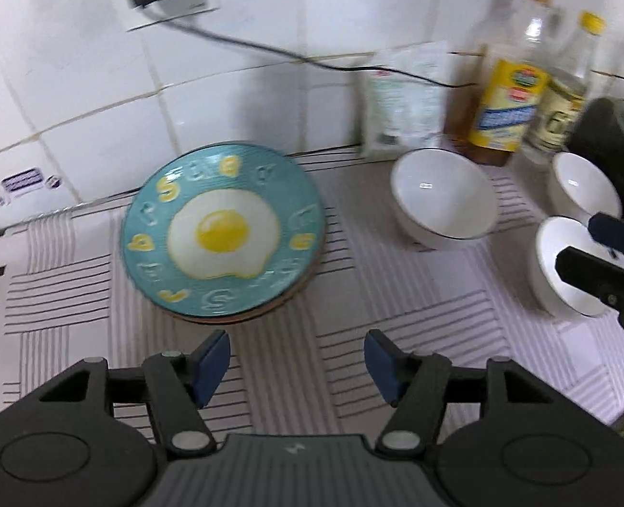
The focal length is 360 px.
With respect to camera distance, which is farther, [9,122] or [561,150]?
[561,150]

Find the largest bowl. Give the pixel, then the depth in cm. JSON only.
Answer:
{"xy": [443, 199], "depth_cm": 38.1}

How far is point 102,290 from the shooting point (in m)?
0.335

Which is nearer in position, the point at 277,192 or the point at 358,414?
the point at 358,414

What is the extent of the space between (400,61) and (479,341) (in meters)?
0.299

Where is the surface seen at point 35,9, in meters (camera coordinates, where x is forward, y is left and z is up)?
(0.185, 0.240, 0.218)

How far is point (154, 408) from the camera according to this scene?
2.73 inches

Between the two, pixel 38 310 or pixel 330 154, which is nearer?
pixel 38 310

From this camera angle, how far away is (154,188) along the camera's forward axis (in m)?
0.353

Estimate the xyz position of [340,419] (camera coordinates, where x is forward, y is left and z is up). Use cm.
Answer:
(27.9, -2.6, -14.0)

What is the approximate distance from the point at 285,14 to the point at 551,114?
0.365m

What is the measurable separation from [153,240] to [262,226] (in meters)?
0.114

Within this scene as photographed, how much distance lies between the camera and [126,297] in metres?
0.333

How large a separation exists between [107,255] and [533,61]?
53.6cm

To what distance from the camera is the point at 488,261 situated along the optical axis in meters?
0.364

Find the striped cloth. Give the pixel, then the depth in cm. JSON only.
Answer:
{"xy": [337, 357], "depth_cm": 30.8}

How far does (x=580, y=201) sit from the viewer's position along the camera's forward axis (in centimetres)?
39.4

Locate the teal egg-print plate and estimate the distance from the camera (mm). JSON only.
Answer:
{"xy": [223, 232], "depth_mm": 350}

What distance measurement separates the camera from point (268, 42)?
12.11 inches

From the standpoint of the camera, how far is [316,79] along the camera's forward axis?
36.2cm
